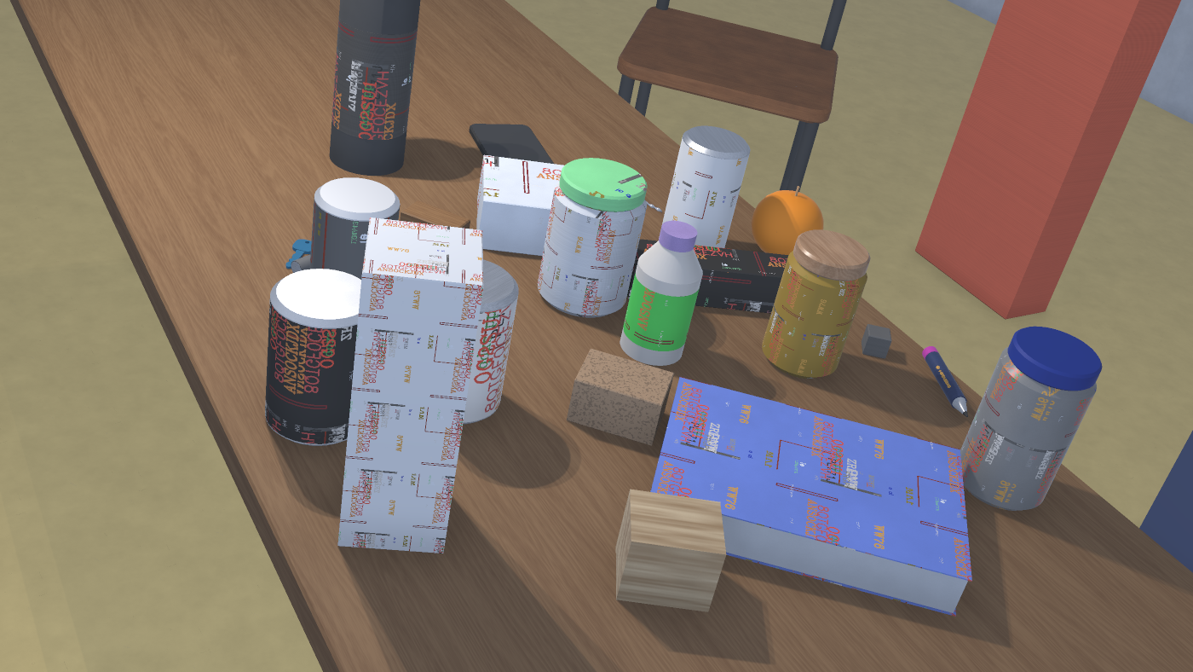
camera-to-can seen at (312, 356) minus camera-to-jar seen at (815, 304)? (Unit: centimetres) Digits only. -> -19.3
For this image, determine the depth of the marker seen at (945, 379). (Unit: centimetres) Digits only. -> 112.3
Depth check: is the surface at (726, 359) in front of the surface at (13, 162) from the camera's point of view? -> yes
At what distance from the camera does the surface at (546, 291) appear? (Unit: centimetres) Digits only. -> 112.3
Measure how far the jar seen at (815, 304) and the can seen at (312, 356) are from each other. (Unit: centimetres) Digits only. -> 42.7
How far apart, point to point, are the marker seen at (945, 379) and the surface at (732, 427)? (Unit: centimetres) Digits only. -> 26.2
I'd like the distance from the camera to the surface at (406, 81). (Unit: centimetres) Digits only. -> 124.4
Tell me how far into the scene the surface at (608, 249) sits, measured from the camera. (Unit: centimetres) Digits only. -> 108.3
